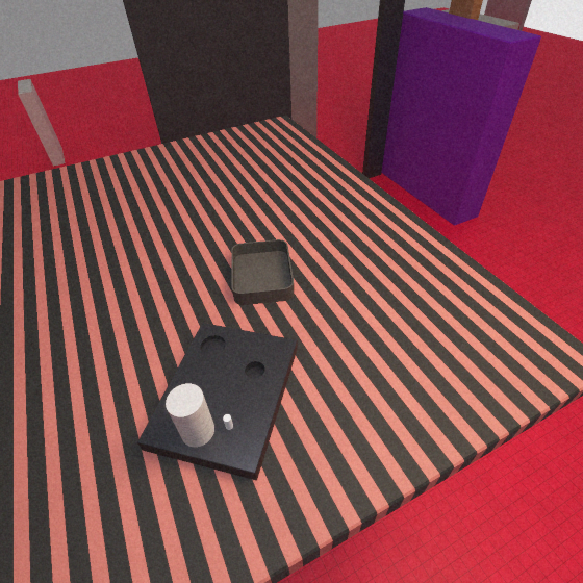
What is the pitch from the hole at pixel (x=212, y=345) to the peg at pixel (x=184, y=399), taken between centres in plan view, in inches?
3.9
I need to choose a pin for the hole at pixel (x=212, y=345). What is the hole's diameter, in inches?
1.1
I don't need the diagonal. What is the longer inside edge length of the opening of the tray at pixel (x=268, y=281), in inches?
3.8
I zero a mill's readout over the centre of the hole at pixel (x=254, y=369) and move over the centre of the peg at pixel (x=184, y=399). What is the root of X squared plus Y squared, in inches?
3.2
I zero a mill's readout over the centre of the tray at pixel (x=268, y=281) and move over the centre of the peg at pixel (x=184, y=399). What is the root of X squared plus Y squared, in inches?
9.1
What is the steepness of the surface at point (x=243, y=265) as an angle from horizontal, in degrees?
0
